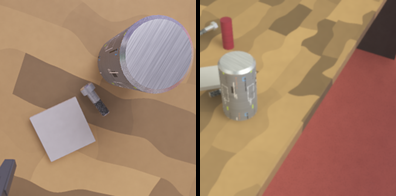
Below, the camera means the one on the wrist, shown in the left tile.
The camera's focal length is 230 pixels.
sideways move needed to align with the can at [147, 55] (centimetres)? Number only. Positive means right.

4.1

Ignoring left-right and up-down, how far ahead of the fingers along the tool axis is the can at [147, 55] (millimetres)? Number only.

114

